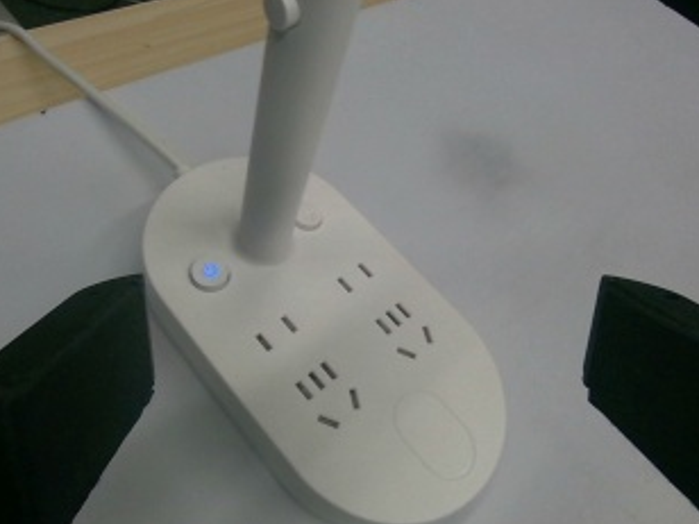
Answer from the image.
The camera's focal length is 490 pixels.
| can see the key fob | Nope |
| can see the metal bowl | Nope |
| the stem at x=291, y=137 camera range | 5.9 in |
| distance from camera to the small button at x=207, y=271 | 7.6 in |
